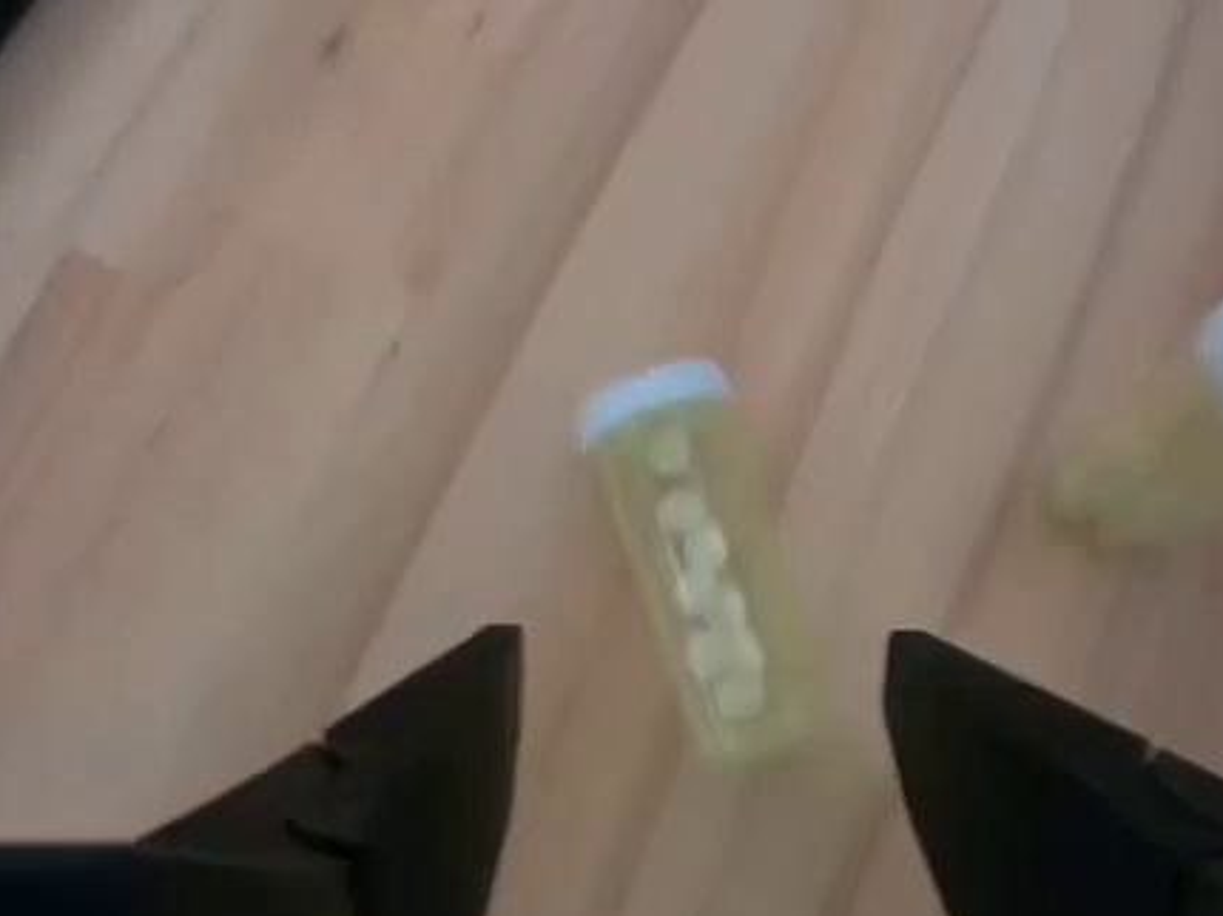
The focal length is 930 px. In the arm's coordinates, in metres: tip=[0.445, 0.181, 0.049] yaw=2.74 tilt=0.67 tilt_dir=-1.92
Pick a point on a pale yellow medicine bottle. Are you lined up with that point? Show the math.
Pale yellow medicine bottle: at (706, 581)
Where the gripper would land if lowered vertically: (710, 724)
Gap right in the picture ≈ 0.000 m
Gap up in the picture ≈ 0.024 m
Picture right, in the arm's axes = (cos(yaw), sin(yaw)) = (cos(2.74), sin(2.74)) = (-0.920, 0.391)
Picture up, in the arm's axes = (-sin(yaw), cos(yaw)) = (-0.391, -0.920)
Move = gap right × picture right + gap up × picture up = 0.000 × (-0.920, 0.391) + 0.024 × (-0.391, -0.920) = (-0.009, -0.022) m
Goal = tip + move = (0.445, 0.181) + (-0.009, -0.022) = (0.436, 0.159) m
Length of the move = √((-0.009)² + (-0.022)²) = 0.024 m
Lined up (within 0.02 m)? 0.024 ≥ 0.02, so no
